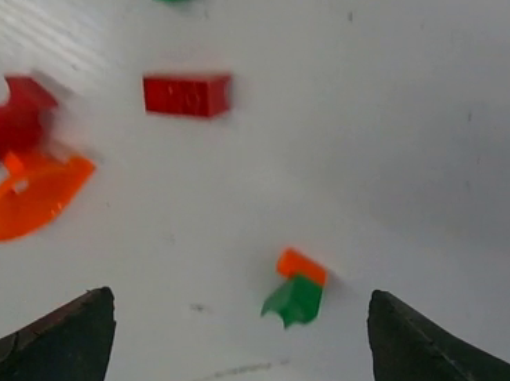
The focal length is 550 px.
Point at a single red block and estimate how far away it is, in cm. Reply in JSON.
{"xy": [188, 93], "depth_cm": 21.7}
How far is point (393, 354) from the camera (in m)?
0.12
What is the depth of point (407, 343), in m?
0.11
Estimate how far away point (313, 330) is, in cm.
28.6
